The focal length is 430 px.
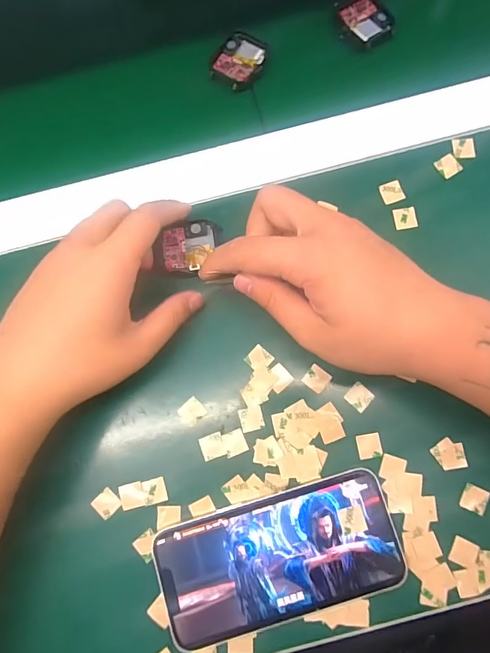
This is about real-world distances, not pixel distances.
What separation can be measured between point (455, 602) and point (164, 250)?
0.290 m

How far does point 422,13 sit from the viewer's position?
872 millimetres

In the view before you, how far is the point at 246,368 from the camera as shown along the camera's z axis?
28.8cm

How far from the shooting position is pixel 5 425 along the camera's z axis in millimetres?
223

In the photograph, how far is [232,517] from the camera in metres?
0.262

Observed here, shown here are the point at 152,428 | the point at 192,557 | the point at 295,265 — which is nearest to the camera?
the point at 295,265

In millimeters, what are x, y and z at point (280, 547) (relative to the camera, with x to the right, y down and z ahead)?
(22, 135, 258)

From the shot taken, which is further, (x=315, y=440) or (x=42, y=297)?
(x=315, y=440)

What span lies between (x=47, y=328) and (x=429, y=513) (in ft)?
0.835

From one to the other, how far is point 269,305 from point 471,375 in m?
0.112

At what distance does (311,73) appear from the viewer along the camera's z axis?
3.973 feet

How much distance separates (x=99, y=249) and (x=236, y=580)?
212 millimetres

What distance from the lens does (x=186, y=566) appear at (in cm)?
25.7

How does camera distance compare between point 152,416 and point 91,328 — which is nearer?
point 91,328

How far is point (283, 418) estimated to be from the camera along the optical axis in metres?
0.280

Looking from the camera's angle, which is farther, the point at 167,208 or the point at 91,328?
the point at 167,208

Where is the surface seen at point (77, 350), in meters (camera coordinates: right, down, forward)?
(-0.092, 0.014, 0.233)

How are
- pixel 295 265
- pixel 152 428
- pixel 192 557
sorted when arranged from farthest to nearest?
pixel 152 428 → pixel 192 557 → pixel 295 265

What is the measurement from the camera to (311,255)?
21.4cm

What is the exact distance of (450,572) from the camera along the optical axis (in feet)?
0.849

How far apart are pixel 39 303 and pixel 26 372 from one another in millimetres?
39

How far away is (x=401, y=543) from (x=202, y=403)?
15.2cm

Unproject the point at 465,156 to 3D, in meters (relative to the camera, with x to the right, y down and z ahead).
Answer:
(0.162, -0.125, 0.316)
